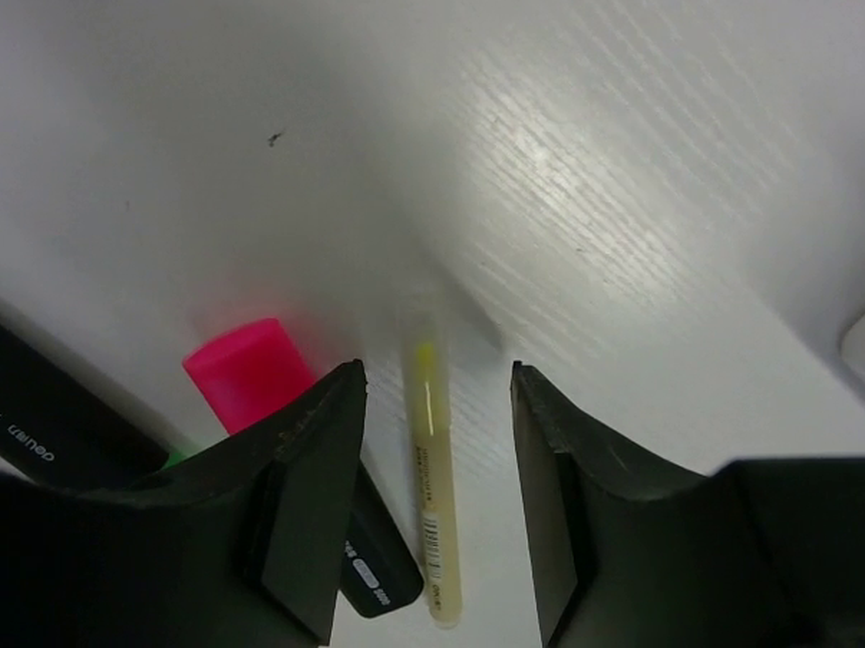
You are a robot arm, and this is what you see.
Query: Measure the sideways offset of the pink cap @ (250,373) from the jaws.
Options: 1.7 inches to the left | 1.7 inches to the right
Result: 1.7 inches to the left
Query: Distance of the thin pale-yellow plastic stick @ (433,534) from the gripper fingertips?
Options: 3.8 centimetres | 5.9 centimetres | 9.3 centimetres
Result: 5.9 centimetres
